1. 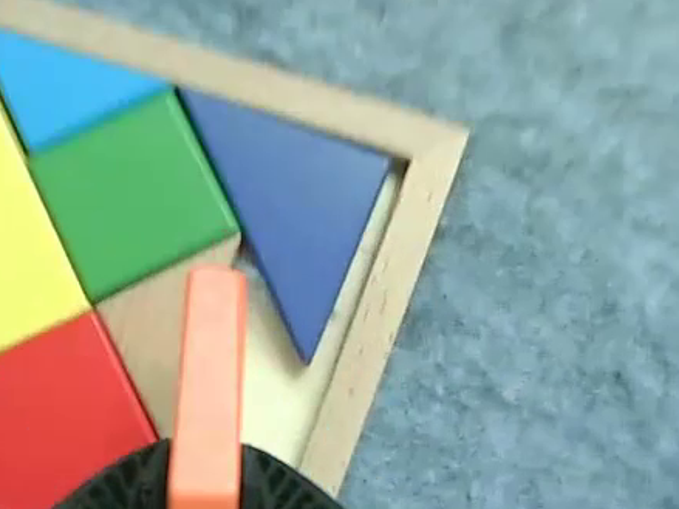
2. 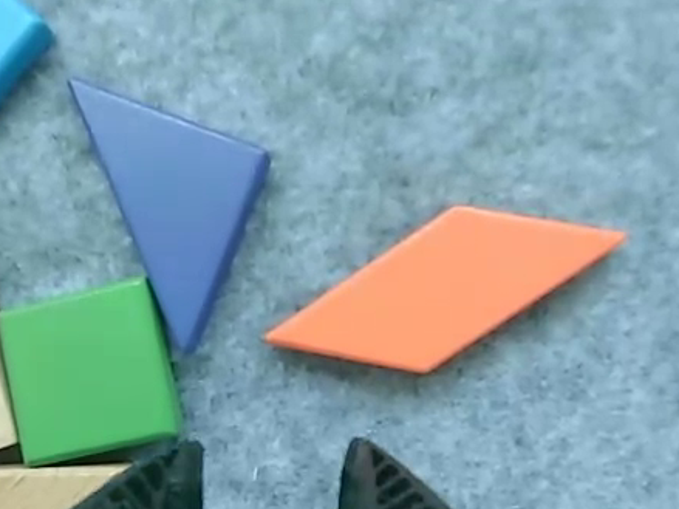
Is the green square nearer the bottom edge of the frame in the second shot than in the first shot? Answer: Yes
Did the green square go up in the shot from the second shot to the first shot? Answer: Yes
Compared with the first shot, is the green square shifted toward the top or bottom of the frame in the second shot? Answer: Bottom
